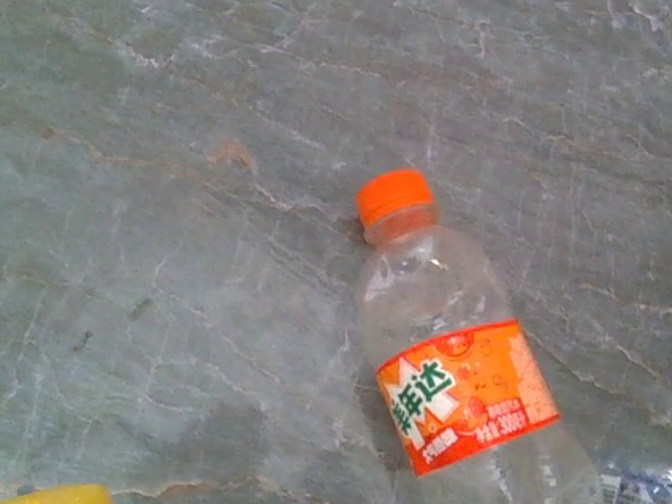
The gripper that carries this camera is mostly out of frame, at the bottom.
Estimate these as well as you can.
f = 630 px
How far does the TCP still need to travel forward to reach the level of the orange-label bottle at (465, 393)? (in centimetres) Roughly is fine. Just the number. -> 10
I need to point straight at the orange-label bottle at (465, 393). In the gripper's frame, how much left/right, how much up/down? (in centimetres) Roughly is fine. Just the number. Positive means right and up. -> [2, -6]
